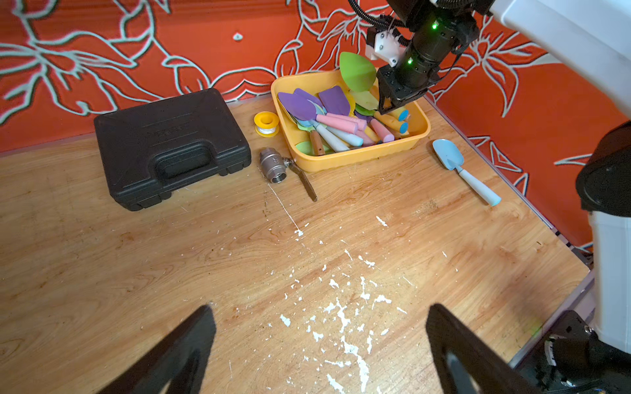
[request] Which way must you shift to be aligned with the black tool case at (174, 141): left or right? Reply in plain English.
[reply] Left, as far as I can tell.
[request] How far forward is the black tool case, measured from the fingertips along where the gripper points? Reply in plain English.
[reply] 34.3 centimeters from the fingertips.
